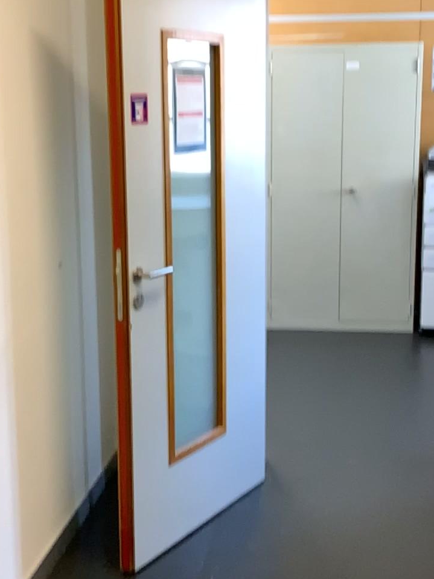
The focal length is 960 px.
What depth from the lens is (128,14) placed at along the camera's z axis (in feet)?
9.86

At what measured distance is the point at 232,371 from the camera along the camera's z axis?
3.78 metres

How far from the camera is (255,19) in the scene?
138 inches

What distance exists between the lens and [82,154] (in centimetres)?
344

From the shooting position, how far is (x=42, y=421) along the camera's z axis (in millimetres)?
3308

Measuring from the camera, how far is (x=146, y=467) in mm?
3272

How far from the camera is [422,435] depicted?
4.56 meters

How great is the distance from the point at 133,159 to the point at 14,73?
45 cm

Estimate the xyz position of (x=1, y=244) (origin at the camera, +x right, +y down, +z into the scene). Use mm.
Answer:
(-618, -128, 2790)

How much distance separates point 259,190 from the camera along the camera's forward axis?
3.77m

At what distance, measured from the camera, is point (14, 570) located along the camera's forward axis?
3049 millimetres

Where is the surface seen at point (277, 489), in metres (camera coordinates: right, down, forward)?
(0.25, 0.81, 3.93)

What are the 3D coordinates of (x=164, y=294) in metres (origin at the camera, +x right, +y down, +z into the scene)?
(-0.18, 0.02, 3.29)
